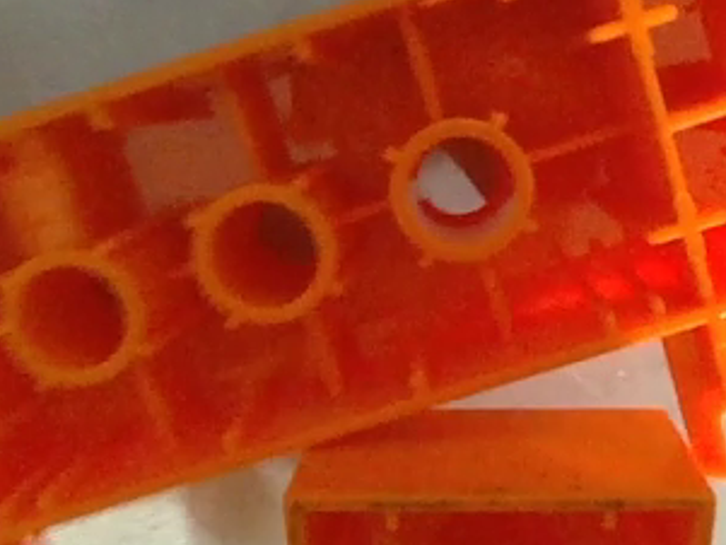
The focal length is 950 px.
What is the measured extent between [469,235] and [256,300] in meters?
0.018

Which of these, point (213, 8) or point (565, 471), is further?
point (213, 8)

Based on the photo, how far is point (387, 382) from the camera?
8.0 cm

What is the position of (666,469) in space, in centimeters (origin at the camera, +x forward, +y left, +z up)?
(7.0, -2.3, -1.5)

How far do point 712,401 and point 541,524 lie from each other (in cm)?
1.9

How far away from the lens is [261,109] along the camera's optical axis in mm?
82

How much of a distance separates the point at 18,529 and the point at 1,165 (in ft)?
0.098

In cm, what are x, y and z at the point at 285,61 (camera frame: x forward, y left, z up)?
(7.9, 0.6, 1.7)

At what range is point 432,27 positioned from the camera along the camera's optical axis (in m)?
0.079

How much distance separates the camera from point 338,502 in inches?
2.68

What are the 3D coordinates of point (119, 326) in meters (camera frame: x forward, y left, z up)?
(0.087, 0.021, -0.005)

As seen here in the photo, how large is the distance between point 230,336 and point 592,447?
0.110 feet

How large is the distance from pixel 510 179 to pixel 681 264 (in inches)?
0.60

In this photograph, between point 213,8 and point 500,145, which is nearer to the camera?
point 500,145

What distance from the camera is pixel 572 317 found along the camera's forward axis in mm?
78

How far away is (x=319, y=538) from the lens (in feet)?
0.231

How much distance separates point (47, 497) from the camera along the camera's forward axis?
83 mm

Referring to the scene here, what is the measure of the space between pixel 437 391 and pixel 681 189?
0.083 ft

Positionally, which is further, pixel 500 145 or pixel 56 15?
pixel 56 15

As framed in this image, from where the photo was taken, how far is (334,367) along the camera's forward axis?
0.081m

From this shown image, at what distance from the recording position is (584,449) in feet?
0.246
